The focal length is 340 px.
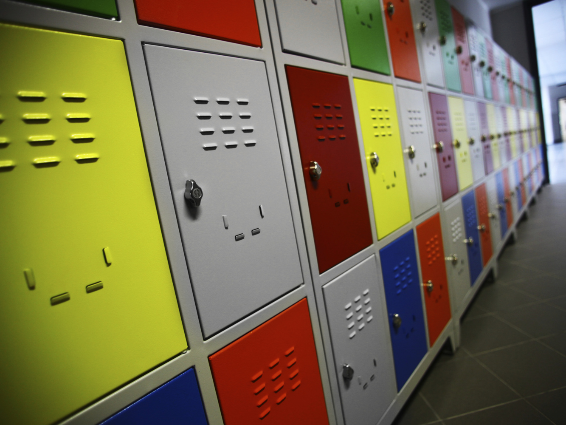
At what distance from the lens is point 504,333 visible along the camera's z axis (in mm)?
2187

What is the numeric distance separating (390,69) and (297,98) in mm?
821

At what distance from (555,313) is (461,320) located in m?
0.59

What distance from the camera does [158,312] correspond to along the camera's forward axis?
0.75 metres

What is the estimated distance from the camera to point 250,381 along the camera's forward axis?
92 cm

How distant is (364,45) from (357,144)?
485 millimetres

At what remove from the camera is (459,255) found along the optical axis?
239cm

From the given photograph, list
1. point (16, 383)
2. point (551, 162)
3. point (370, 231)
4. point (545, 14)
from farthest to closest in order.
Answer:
1. point (551, 162)
2. point (545, 14)
3. point (370, 231)
4. point (16, 383)

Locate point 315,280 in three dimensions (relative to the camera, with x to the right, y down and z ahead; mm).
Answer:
(112, 232, 1154)

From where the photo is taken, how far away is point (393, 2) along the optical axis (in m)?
1.78

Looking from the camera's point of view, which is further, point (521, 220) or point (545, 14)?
point (545, 14)

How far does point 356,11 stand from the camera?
148 centimetres

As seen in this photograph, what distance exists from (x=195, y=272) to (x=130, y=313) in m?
0.17

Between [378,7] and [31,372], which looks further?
[378,7]

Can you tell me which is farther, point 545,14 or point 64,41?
point 545,14

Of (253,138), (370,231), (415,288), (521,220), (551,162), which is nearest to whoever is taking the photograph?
(253,138)

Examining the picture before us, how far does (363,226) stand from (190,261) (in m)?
0.81

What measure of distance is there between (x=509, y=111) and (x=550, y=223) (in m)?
1.59

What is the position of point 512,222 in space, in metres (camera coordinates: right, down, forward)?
(2.76, 0.12, 4.02)

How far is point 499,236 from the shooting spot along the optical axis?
11.2 feet

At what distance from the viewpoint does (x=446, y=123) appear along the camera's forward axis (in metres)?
2.32

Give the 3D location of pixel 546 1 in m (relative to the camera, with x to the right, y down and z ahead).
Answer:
(4.92, -3.93, 6.22)

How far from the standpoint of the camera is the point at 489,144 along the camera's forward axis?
3.28 m
